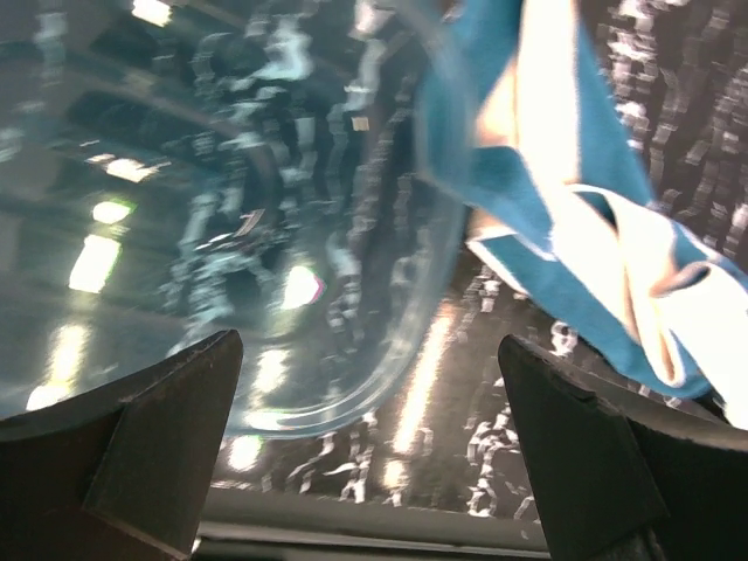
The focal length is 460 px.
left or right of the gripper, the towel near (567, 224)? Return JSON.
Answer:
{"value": "right"}
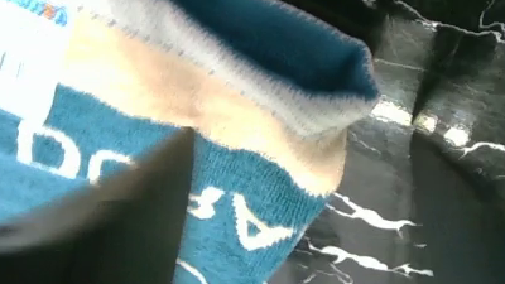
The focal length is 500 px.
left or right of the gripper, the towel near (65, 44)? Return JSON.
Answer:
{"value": "left"}
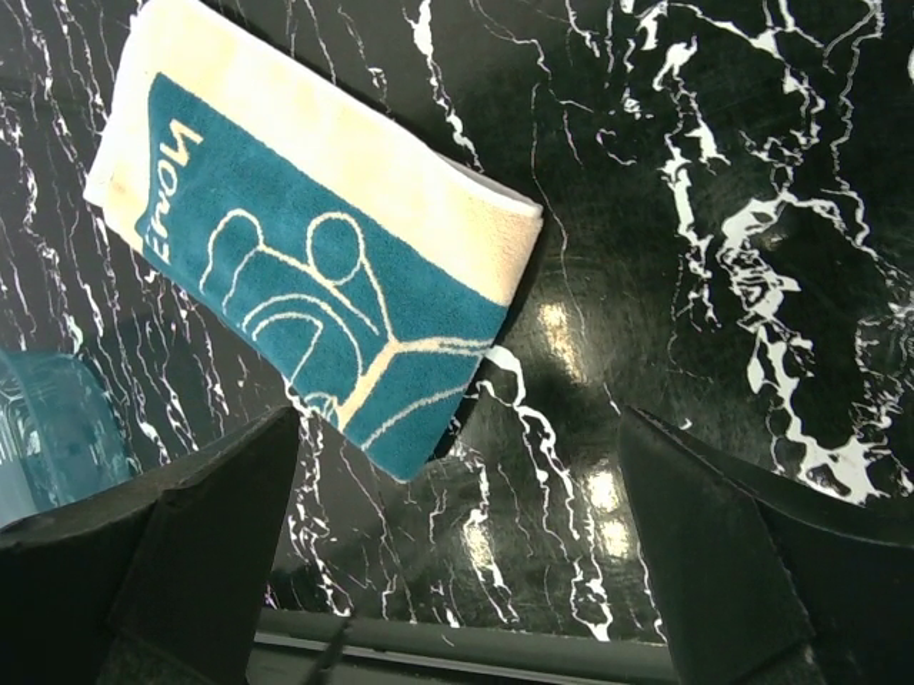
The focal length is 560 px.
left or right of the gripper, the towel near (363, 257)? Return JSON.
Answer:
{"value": "left"}
